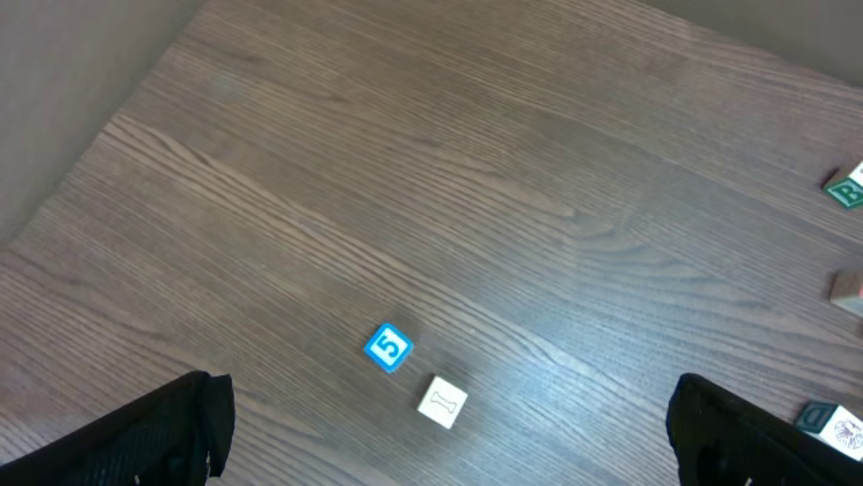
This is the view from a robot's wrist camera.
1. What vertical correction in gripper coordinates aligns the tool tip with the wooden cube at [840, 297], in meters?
down: 0.133 meters
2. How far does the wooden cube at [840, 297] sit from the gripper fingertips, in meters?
0.448 meters
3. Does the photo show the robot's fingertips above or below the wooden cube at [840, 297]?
below
